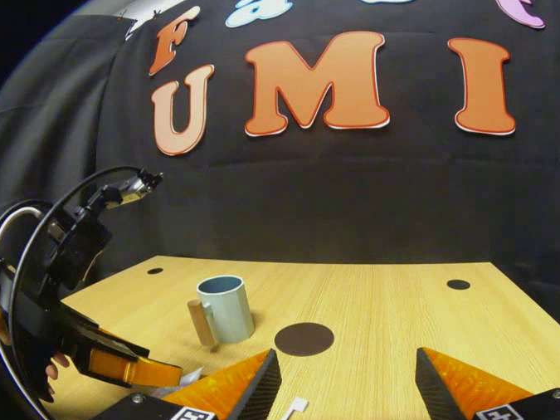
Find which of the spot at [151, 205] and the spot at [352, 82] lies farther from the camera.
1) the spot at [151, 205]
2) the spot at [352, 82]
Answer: 1)
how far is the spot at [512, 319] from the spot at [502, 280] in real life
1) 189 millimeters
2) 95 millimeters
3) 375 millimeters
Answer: 1)
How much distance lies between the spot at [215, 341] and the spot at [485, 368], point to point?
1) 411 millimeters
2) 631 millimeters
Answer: 1)
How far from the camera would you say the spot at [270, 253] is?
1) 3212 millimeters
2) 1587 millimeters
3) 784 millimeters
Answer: 3)
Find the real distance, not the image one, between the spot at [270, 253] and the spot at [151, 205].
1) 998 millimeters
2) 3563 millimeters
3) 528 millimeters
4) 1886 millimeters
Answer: 3)
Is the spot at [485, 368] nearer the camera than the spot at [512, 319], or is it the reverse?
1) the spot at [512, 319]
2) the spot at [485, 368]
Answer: 2)
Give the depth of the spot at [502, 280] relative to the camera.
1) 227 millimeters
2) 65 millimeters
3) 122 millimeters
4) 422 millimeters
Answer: 4)
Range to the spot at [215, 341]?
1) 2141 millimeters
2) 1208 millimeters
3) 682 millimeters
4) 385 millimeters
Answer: 4)
